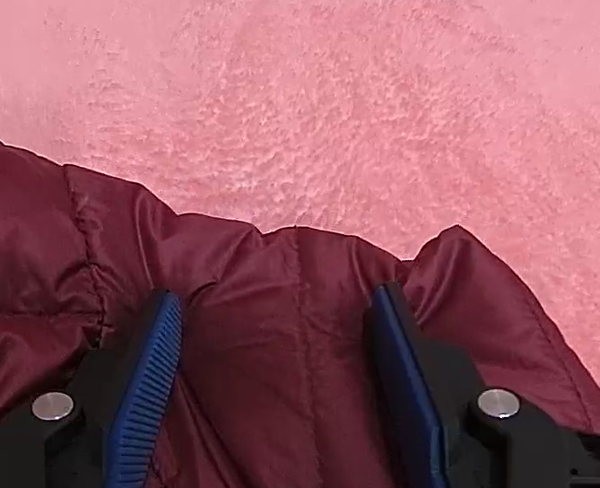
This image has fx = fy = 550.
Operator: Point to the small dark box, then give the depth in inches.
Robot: Small dark box not visible
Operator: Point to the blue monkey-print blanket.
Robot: No blue monkey-print blanket visible
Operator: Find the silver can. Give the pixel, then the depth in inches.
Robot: No silver can in view
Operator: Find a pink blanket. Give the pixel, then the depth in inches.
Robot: <363, 78>, 9 in
